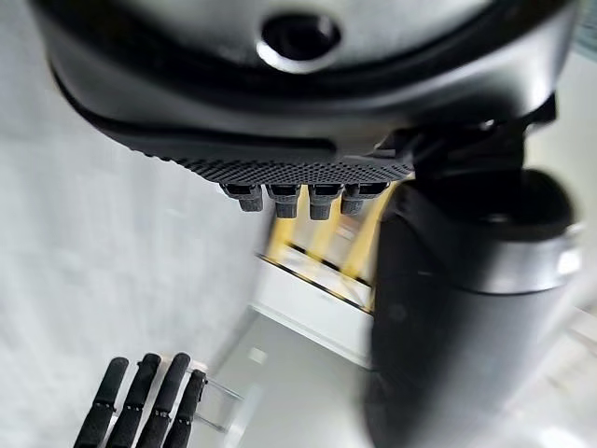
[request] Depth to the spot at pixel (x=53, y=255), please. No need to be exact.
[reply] Approximately 810 millimetres.
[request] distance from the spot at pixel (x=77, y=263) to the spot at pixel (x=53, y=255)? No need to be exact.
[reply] Looks like 92 millimetres.
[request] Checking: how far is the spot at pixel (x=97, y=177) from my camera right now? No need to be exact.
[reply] Maybe 827 millimetres.
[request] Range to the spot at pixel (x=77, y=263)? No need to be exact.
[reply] The spot at pixel (x=77, y=263) sits about 895 millimetres away.
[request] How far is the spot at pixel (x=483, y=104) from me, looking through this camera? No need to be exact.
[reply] Depth: 47 millimetres.
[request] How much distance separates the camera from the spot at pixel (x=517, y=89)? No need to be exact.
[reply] Roughly 44 millimetres from the viewpoint.
